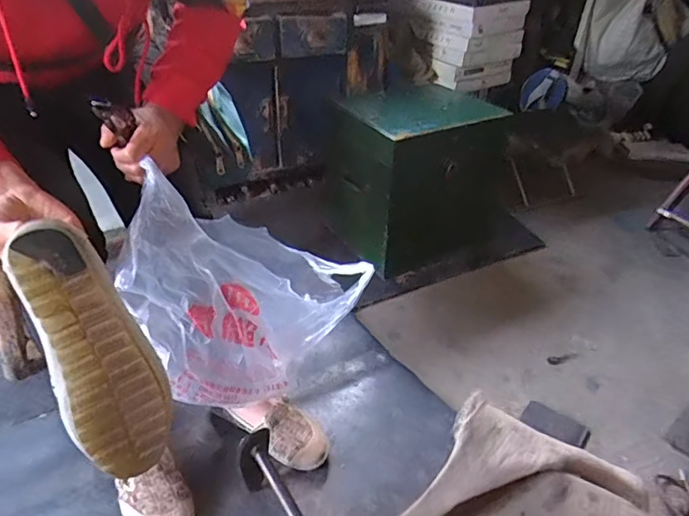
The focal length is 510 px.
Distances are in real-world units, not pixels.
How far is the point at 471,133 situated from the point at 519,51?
471mm

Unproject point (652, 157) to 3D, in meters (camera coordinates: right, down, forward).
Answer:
(0.941, -0.308, 1.552)

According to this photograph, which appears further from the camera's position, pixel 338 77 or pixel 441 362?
pixel 338 77

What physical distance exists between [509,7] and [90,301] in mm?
1258

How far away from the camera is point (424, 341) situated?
1064 mm

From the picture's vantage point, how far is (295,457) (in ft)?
2.742

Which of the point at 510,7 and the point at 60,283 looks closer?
the point at 60,283

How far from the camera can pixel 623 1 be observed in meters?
1.236

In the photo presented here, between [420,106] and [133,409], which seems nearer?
[133,409]

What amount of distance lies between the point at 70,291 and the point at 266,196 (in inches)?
47.35

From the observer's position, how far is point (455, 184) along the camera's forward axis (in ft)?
4.085

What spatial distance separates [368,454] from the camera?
2.853 feet

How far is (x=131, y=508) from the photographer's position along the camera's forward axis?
748 millimetres

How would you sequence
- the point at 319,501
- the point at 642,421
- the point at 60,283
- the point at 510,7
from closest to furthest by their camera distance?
the point at 60,283, the point at 319,501, the point at 642,421, the point at 510,7

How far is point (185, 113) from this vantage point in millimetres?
725

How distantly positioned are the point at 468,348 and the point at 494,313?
0.140 meters

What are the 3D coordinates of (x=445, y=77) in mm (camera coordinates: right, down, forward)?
(298, -533, 1502)

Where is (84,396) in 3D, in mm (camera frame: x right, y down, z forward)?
(-225, 119, 439)

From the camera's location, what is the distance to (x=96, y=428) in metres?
0.447

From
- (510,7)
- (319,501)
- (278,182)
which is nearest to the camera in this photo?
(319,501)

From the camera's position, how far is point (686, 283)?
45.25 inches

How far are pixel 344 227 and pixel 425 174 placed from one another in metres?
0.241

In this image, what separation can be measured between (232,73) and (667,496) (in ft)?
4.191
